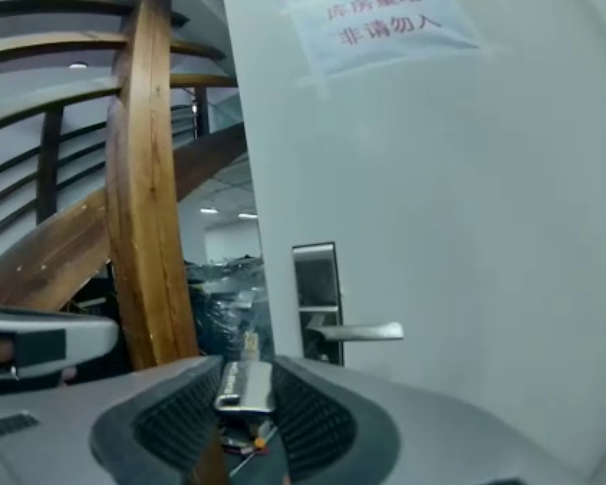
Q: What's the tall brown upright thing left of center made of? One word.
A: Wood
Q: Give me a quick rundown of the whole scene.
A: A pale door with a lever handle and a paper sign in red Chinese characters fills the right side. On the left there's a wooden post with curved wooden beams, and through the gap you can see a room with ceiling lights and what looks like clear plastic wrap over dark items. The grey and black gripper sits across the bottom of the frame.
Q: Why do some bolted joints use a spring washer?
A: It keeps tension on the joint to help stop the fastener loosening under vibration.
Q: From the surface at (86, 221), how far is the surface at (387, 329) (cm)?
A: 68.5 cm
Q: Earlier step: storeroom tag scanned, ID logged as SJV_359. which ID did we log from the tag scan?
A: SJV_359
